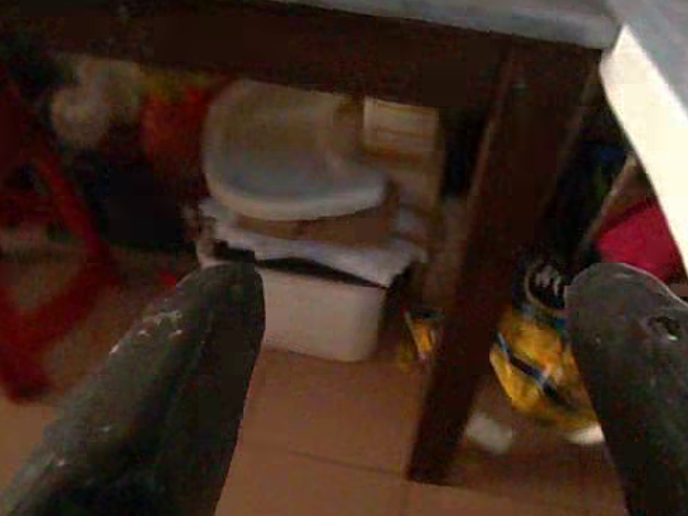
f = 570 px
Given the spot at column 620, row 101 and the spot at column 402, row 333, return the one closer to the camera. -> the spot at column 620, row 101
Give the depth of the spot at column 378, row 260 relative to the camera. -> 89.5 cm
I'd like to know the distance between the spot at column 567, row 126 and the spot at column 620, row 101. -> 10.1 cm
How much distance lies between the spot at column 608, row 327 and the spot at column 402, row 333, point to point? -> 98.2 cm
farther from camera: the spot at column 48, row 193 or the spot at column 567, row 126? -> the spot at column 48, row 193
